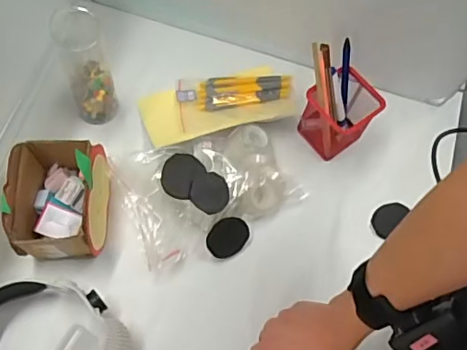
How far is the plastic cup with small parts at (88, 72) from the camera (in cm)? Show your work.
Edge pixels: (67, 6), (106, 122)
Actual size ≈ 15.2 cm
Apparent size = √((106 − 67)² + (122 − 6)²) = 122 px
Focal length ≈ 530 px
Distance = focal length × actual size ÷ apparent size = 530 × 15.2 ÷ 122 = 66.0 cm
